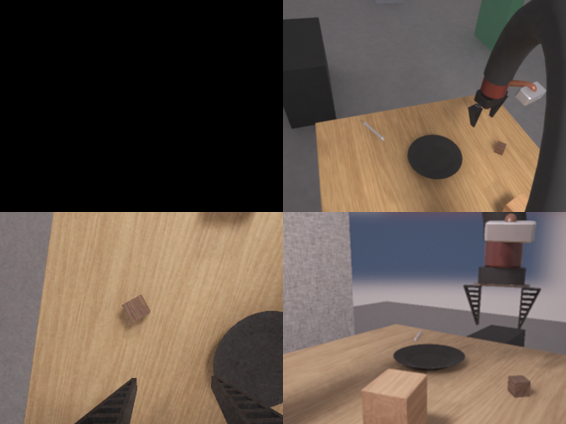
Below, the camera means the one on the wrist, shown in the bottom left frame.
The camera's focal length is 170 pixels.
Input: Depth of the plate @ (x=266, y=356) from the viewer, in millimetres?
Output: 212
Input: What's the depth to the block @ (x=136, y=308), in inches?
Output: 7.9
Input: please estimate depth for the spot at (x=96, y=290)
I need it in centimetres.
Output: 22.7
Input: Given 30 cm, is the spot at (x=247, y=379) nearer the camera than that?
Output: Yep
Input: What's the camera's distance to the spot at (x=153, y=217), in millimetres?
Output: 205
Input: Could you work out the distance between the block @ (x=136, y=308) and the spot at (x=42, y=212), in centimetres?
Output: 104.7
